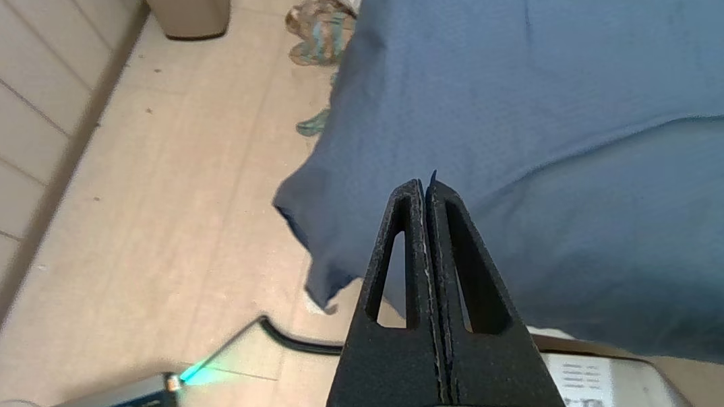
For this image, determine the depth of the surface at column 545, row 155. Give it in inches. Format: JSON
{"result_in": 16}
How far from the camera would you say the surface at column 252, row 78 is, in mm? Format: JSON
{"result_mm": 1103}
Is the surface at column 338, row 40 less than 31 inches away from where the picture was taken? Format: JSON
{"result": false}
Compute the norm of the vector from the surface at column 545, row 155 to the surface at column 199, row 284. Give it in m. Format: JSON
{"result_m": 0.74}
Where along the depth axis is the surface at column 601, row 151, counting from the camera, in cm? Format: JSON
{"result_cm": 42}
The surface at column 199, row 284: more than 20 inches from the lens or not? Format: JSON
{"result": true}
